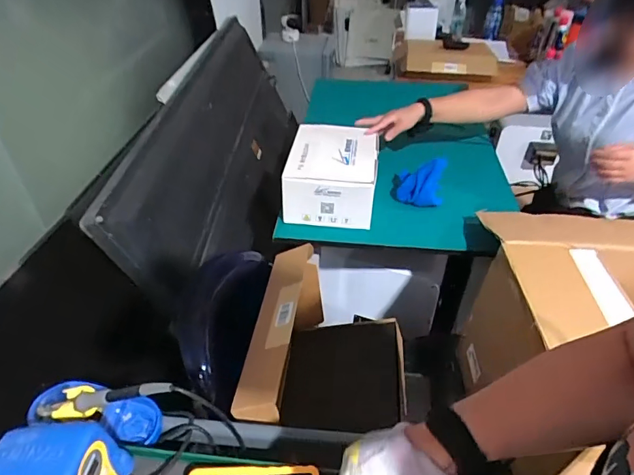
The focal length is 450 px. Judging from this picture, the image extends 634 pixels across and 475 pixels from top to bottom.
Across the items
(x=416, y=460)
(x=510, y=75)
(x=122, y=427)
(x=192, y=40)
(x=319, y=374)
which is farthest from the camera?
(x=192, y=40)

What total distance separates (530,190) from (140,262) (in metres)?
1.079

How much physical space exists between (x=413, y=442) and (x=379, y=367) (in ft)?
1.788

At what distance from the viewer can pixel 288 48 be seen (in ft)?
6.517

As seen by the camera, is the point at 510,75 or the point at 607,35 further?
the point at 510,75

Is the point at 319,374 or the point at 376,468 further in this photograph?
the point at 319,374

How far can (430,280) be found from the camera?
1.161 meters

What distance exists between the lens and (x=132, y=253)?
0.929 meters

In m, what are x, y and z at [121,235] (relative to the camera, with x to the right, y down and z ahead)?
(-0.395, -0.005, 0.911)

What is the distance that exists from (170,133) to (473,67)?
3.404ft

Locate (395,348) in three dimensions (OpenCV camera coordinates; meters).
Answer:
(0.163, 0.232, 0.925)

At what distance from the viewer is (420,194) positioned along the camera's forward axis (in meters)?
1.053

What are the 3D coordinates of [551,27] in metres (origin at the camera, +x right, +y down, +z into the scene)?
(0.833, -0.745, 1.565)

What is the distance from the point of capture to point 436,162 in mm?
1035

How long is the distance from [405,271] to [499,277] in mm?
357

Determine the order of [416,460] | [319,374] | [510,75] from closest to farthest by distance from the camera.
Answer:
1. [416,460]
2. [319,374]
3. [510,75]

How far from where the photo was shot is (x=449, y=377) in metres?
1.033

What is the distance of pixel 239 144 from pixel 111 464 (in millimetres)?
1048

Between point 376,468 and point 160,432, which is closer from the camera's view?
point 376,468

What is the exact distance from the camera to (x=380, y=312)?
4.401 feet

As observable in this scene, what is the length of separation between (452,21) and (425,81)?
39.0 cm

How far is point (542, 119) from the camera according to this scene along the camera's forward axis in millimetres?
1693

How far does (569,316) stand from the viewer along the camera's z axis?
71.5 cm
